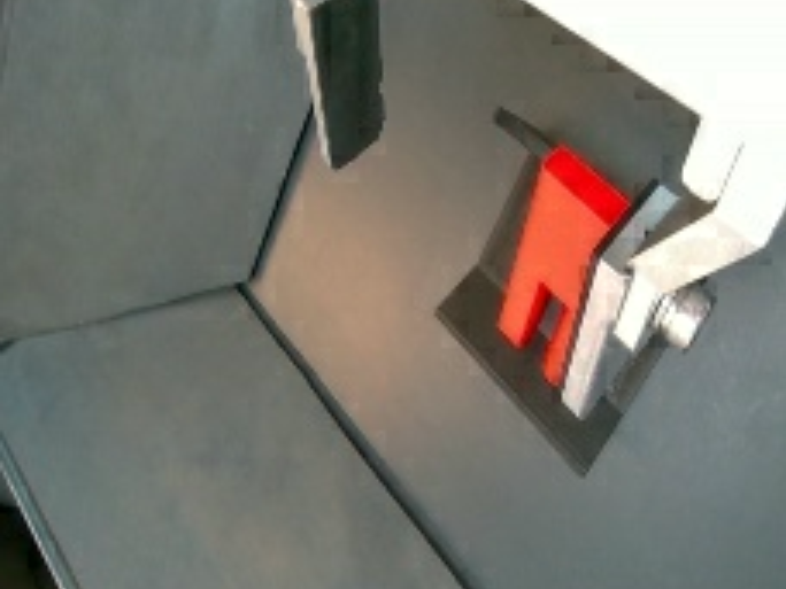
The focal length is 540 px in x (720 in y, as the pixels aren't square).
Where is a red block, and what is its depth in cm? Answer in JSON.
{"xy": [573, 208], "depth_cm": 25.9}
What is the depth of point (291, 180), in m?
0.446
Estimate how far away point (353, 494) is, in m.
0.413
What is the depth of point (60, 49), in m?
0.381
